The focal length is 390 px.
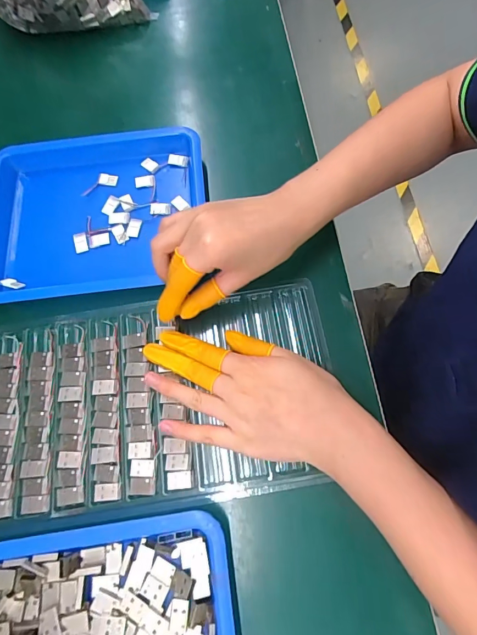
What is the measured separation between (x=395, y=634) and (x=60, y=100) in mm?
611

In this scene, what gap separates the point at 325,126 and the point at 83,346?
1.454m

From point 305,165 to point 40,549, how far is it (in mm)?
405

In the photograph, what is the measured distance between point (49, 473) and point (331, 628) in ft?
0.775

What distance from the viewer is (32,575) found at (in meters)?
0.298

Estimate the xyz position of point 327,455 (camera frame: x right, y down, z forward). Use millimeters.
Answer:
(60, 90, 280)

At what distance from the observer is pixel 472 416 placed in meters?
0.238

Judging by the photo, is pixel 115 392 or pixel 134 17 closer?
pixel 115 392

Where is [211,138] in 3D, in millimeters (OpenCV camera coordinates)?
(-30, -202, 407)

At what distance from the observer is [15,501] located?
32.1 centimetres

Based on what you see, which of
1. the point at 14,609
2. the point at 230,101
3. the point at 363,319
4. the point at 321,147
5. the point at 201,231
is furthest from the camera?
the point at 321,147

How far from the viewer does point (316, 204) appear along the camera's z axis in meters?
0.300

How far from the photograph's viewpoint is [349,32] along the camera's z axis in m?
1.371

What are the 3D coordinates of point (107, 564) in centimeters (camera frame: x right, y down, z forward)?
(-9.4, 17.2, 30.6)

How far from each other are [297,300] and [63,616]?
0.930 ft

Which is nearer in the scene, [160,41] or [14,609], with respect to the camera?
[14,609]

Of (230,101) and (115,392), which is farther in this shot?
(230,101)

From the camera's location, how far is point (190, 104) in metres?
0.416

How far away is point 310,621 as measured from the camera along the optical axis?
0.311 m

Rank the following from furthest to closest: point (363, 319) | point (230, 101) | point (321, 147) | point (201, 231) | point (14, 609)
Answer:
point (321, 147) → point (363, 319) → point (230, 101) → point (14, 609) → point (201, 231)

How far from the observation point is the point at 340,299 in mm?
356

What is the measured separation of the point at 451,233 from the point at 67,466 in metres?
1.198

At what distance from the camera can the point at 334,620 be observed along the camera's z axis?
12.23 inches
